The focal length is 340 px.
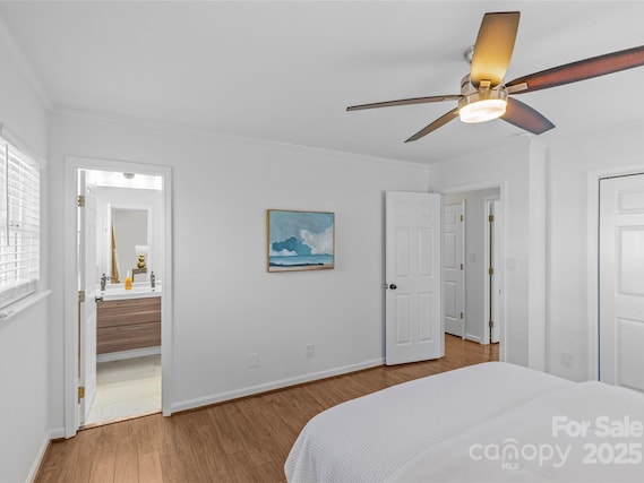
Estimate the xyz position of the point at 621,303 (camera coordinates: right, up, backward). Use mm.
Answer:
(2518, -525, -3004)

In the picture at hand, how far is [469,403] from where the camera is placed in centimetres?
164

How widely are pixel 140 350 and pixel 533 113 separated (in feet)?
14.7

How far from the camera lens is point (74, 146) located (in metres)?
2.45

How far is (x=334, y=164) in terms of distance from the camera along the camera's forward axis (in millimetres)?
3676

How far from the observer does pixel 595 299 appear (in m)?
3.13

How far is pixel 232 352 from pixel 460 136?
2.86 meters

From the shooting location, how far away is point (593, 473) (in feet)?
3.88

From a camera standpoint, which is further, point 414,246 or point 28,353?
point 414,246

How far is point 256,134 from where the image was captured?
3042 millimetres

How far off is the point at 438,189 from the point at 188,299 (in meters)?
3.13

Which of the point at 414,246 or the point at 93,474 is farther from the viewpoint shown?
the point at 414,246

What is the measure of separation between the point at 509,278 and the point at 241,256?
2.60 meters

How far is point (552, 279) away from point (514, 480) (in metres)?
2.77

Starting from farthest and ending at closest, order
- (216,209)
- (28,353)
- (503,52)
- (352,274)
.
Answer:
1. (352,274)
2. (216,209)
3. (28,353)
4. (503,52)

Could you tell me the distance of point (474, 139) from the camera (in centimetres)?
330

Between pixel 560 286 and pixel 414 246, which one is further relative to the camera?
pixel 414 246

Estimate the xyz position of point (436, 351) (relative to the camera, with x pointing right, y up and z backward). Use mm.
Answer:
(1388, -1342, -4252)

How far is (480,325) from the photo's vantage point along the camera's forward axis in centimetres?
494

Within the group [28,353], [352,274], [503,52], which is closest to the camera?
[503,52]

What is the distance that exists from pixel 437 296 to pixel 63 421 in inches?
151

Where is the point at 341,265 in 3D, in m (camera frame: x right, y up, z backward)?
(0.20, -0.26, -3.74)

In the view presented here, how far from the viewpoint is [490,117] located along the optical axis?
1.57m
